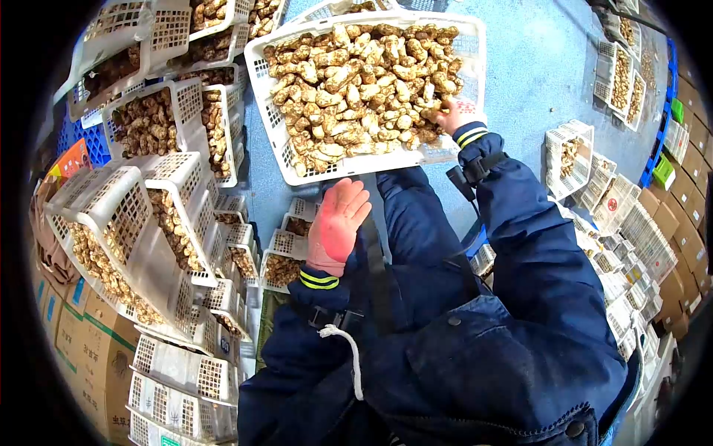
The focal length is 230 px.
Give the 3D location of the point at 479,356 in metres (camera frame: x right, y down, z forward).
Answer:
(0.090, 0.114, 0.155)

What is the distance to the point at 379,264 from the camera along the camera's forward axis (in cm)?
43.5

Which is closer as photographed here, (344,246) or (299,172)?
(344,246)

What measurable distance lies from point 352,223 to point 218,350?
2.312 feet

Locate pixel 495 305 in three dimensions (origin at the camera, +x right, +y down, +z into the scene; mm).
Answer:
(131, 89, 209)

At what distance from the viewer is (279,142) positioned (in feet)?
1.468

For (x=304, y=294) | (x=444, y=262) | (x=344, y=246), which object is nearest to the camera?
(x=304, y=294)

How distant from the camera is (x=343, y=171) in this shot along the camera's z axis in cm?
51.9

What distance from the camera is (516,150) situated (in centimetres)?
105.0

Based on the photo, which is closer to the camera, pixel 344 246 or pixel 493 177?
pixel 493 177

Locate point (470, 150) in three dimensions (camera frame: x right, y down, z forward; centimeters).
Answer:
(15.8, -11.9, 33.7)

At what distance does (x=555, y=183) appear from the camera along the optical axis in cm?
109.8

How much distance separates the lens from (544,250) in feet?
0.802

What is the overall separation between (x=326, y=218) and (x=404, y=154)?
0.280 meters

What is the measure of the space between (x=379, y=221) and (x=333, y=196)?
0.393 m

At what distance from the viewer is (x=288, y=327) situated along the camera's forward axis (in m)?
0.297

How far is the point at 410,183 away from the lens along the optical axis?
2.170 ft

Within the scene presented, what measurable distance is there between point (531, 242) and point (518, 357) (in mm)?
197

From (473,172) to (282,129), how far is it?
15.94 inches

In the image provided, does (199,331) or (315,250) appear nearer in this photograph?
(315,250)

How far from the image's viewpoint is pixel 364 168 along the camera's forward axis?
52.0 centimetres

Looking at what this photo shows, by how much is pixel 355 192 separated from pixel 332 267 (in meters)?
0.129

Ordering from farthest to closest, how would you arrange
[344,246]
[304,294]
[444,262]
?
[444,262] → [344,246] → [304,294]
